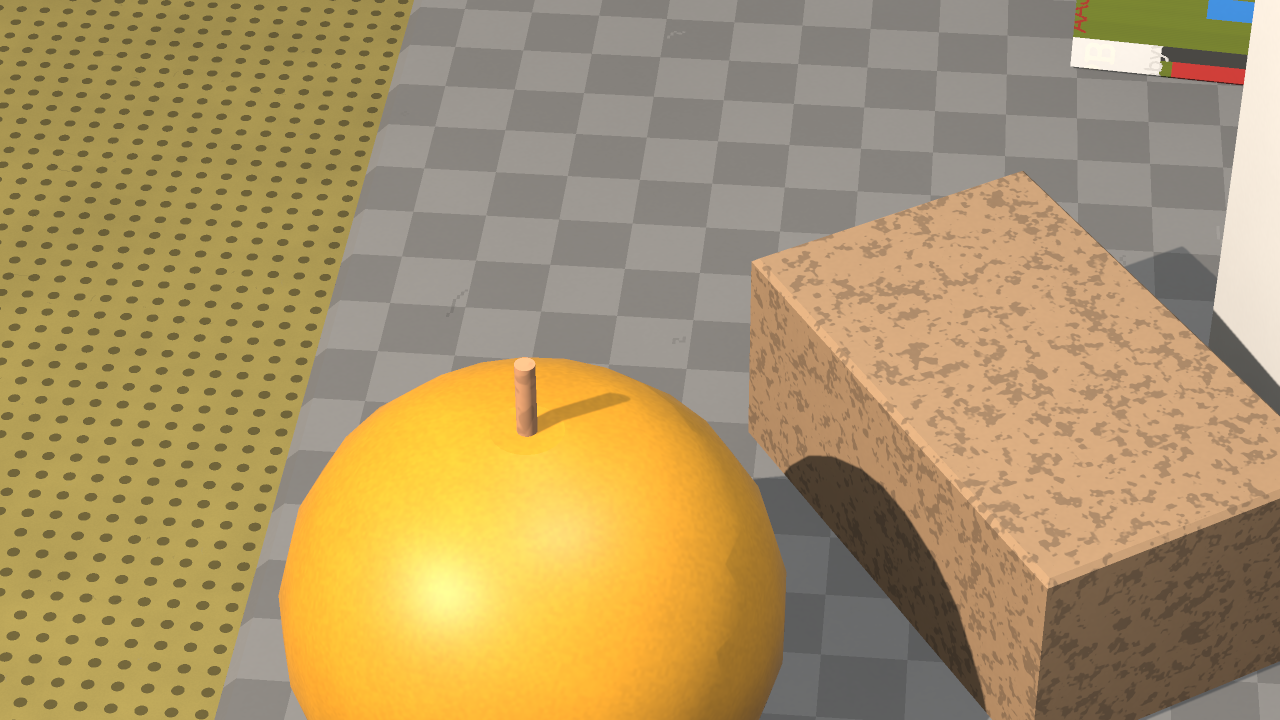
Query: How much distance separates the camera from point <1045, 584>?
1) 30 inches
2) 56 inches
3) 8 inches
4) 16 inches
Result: 4
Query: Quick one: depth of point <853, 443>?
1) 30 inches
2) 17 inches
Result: 2
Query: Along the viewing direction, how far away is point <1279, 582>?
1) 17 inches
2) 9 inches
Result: 1
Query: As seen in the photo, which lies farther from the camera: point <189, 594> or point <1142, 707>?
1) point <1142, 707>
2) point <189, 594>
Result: 2
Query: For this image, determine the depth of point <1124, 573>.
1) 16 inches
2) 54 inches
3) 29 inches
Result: 1
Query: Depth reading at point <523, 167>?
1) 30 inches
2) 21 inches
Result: 2
